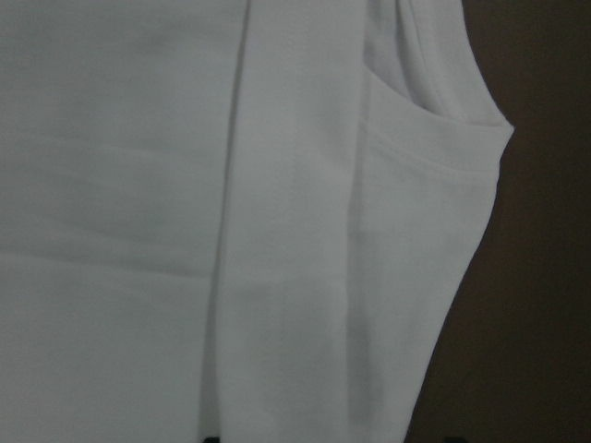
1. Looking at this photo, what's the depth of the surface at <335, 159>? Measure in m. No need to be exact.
0.18
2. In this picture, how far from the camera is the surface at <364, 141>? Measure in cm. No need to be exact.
18
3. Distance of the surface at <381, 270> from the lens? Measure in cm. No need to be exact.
18
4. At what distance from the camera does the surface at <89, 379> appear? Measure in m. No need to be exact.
0.15
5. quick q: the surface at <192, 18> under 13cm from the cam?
No
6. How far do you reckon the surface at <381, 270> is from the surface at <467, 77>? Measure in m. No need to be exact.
0.10
